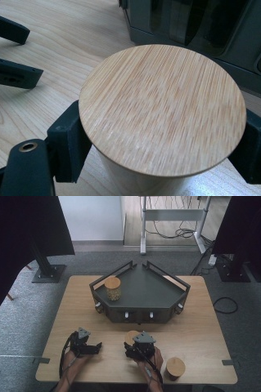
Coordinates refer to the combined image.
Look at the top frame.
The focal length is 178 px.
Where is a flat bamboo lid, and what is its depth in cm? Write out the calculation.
Position in the image: (162, 108)
Opposite edges: (79, 96), (245, 124)
Size in the image = sqrt((245 - 79)^2 + (124 - 96)^2) = 168 px
Real size: about 5.7 cm
Distance from the camera = focal length * real size / size in the image = 178 * 5.7 / 168 = 6.0 cm
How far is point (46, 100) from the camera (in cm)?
17.2
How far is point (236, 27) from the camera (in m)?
0.135
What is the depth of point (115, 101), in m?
0.063
